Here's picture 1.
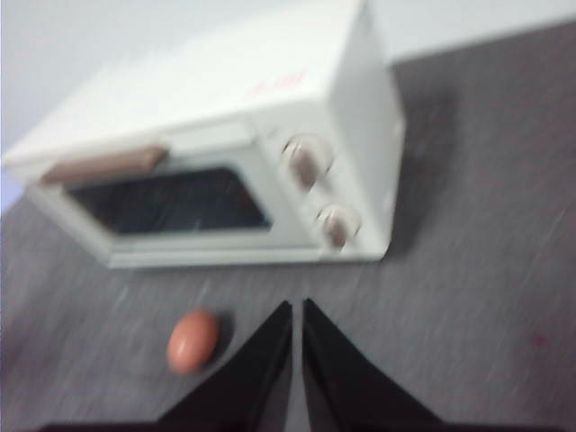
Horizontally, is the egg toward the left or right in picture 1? left
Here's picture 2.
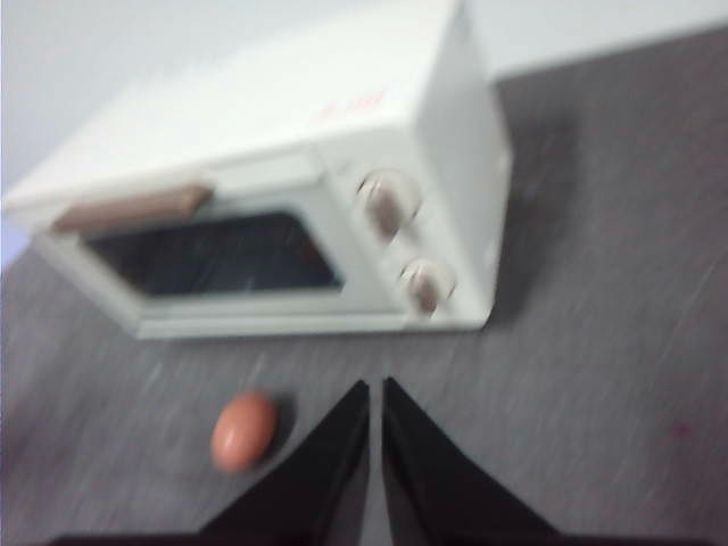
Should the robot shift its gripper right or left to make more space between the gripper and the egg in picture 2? right
